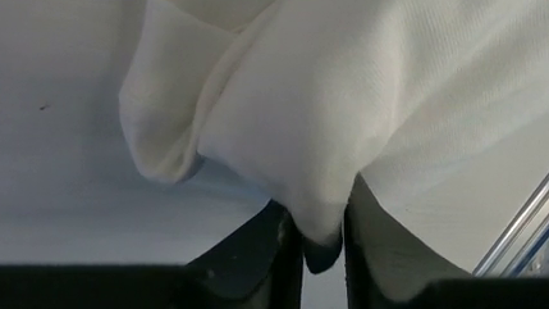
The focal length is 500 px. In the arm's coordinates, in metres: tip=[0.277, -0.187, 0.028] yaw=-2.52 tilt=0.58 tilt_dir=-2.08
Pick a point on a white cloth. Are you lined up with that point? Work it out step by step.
White cloth: at (379, 40)
Where the gripper would land: (281, 133)
Error right in the picture ≈ 0.014 m
Error up in the picture ≈ 0.044 m
Picture right, in the arm's axes = (cos(yaw), sin(yaw)) = (cos(-2.52), sin(-2.52)) = (-0.813, -0.582)
Picture up, in the arm's axes = (-sin(yaw), cos(yaw)) = (0.582, -0.813)
Move = error right × picture right + error up × picture up = 0.014 × (-0.813, -0.582) + 0.044 × (0.582, -0.813) = (0.014, -0.044) m
Goal = tip + move = (0.277, -0.187) + (0.014, -0.044) = (0.291, -0.231) m
Distance to move = √(0.014² + (-0.044)²) = 0.046 m
Lined up (within 0.02 m)? 0.046 ≥ 0.02, so no
